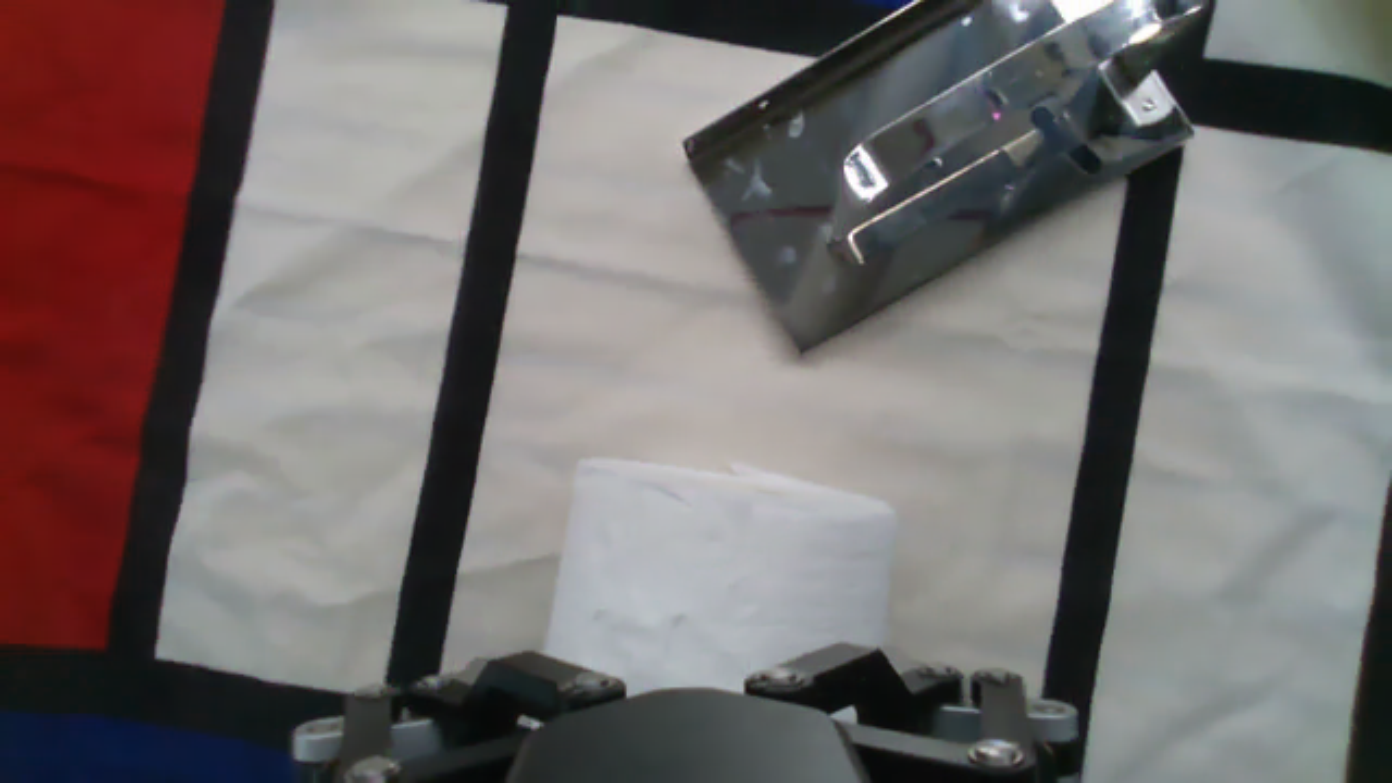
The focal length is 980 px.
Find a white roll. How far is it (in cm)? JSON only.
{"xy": [723, 566], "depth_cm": 30.1}
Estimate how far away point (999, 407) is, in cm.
40.8
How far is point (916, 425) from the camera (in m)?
0.41
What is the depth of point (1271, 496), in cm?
40.5
